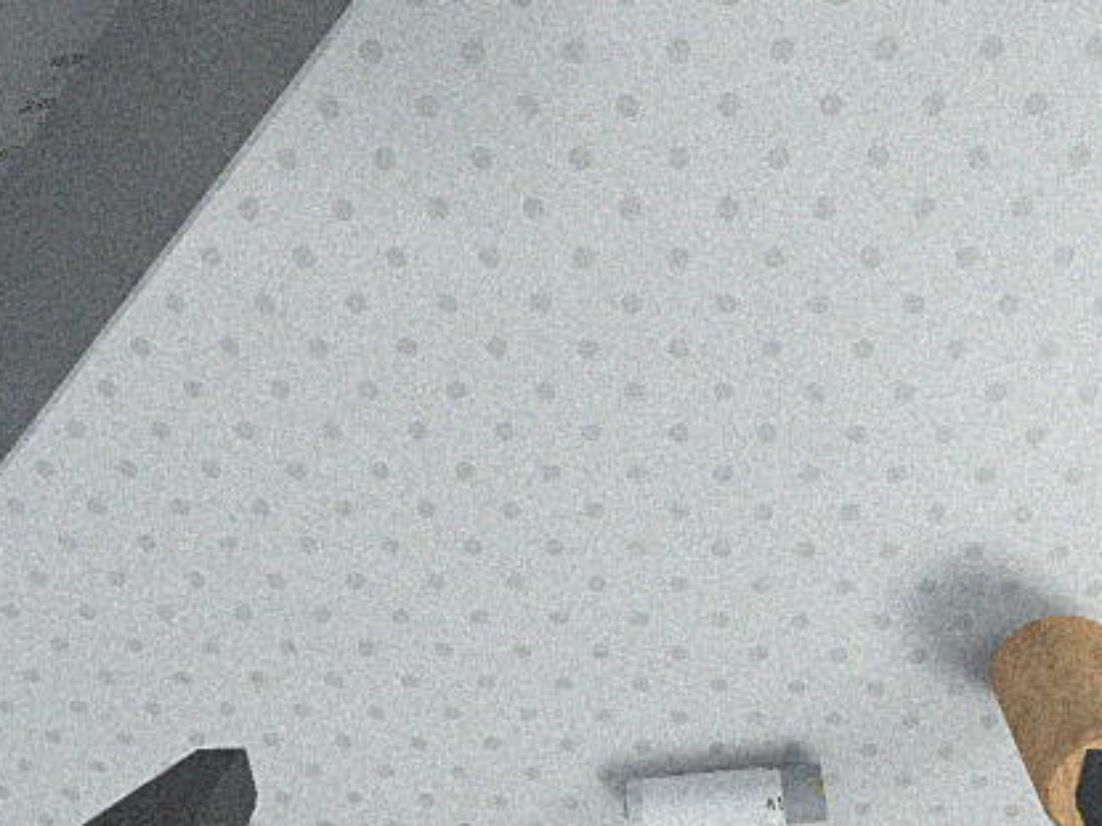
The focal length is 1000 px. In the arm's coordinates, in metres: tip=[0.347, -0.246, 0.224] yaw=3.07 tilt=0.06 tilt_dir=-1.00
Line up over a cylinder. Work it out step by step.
Cylinder: pixel (1076, 707)
Going straight down, the gripper lands at: (686, 360)
Gap right in the image: about 0.083 m
Gap up in the image: about -0.064 m
Image right, in the arm's axes = (cos(yaw), sin(yaw)) = (cos(3.07), sin(3.07)) = (-0.997, 0.072)
Image up, in the arm's axes = (-sin(yaw), cos(yaw)) = (-0.072, -0.997)
Move = gap right * image right + gap up * image up = 0.083 * (-0.997, 0.072) + (-0.064) * (-0.072, -0.997) = (-0.078, 0.070) m
New position = tip + move = (0.347, -0.246) + (-0.078, 0.070) = (0.269, -0.176) m
Distance to move = sqrt((-0.078)^2 + 0.070^2) = 0.105 m
Lined up before moving (within 0.02 m)? 0.105 >= 0.02, so no
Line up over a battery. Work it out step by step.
Battery: pixel (726, 800)
Going straight down, the gripper lands at: (686, 360)
Gap right in the image: about 0.011 m
Gap up in the image: about -0.111 m
Image right, in the arm's axes = (cos(yaw), sin(yaw)) = (cos(3.07), sin(3.07)) = (-0.997, 0.072)
Image up, in the arm's axes = (-sin(yaw), cos(yaw)) = (-0.072, -0.997)
Move = gap right * image right + gap up * image up = 0.011 * (-0.997, 0.072) + (-0.111) * (-0.072, -0.997) = (-0.003, 0.111) m
New position = tip + move = (0.347, -0.246) + (-0.003, 0.111) = (0.344, -0.135) m
Distance to move = sqrt((-0.003)^2 + 0.111^2) = 0.111 m
Lined up before moving (within 0.02 m)? 0.111 >= 0.02, so no
